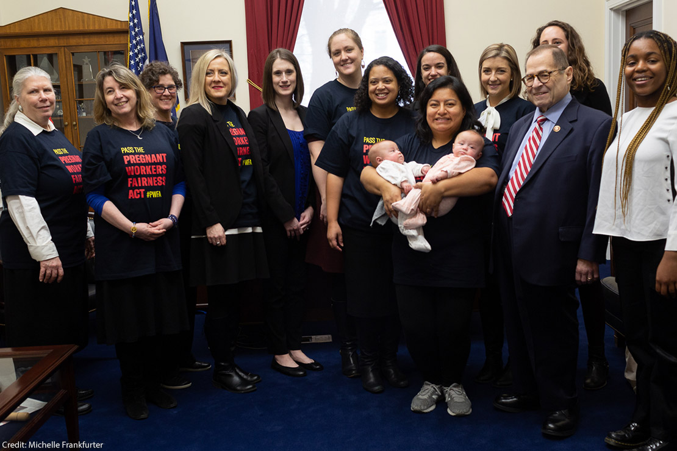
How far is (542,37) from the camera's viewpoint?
2.77 meters

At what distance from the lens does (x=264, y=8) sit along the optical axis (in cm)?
585

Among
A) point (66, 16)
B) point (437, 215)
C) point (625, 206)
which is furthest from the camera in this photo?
point (66, 16)

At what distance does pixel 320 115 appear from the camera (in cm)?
287

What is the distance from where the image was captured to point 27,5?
19.7 ft

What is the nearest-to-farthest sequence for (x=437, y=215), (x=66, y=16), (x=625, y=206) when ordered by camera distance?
(x=625, y=206)
(x=437, y=215)
(x=66, y=16)

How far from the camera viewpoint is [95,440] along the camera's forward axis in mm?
2293

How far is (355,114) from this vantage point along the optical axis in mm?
2666

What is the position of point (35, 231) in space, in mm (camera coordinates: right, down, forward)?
(-1314, 28, 2412)

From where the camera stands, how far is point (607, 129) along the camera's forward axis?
6.55 ft

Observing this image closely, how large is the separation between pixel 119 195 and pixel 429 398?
63.5 inches

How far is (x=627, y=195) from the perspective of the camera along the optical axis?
6.08 ft

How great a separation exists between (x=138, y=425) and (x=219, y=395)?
420 mm

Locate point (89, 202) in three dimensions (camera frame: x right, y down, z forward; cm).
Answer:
(-106, -10, 238)

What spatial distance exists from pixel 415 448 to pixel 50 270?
1.74 m

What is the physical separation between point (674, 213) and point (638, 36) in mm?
615

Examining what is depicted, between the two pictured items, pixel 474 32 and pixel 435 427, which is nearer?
pixel 435 427

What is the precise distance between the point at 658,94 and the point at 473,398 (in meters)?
1.49

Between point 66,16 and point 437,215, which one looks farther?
point 66,16

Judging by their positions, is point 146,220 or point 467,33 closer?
point 146,220

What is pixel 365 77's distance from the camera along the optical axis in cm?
263

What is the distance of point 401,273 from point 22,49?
540cm

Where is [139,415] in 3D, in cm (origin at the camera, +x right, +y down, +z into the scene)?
(-89, 85, 248)
